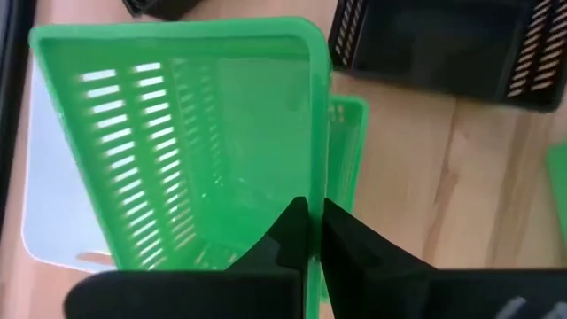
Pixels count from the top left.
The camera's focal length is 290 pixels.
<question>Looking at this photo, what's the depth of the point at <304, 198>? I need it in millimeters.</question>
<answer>~104mm</answer>
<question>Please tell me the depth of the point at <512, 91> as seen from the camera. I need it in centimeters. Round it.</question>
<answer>~22cm</answer>
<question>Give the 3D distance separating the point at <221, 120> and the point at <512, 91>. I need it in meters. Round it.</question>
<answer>~0.23m</answer>
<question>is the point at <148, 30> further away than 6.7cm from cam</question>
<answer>yes</answer>
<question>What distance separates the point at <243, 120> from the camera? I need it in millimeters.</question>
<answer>~170mm</answer>
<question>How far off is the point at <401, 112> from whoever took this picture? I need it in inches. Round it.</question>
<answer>~10in</answer>
